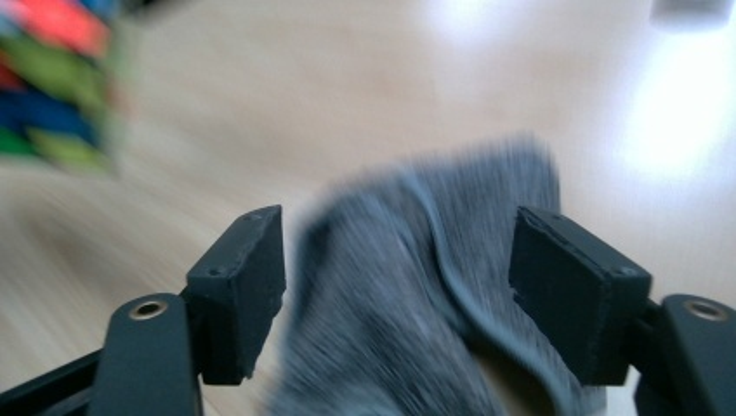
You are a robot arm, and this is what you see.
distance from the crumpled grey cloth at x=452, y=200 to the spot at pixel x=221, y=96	21.2 centimeters.
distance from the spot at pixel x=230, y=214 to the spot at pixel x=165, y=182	6.3 centimeters.
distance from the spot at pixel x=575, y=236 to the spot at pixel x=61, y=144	20.3 centimeters.
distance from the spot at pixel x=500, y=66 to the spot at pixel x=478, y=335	18.8 centimeters.
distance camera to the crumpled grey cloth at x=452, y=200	19.7 centimeters.
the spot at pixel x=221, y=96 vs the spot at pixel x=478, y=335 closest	The spot at pixel x=478, y=335.
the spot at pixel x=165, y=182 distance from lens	25.0 centimeters.
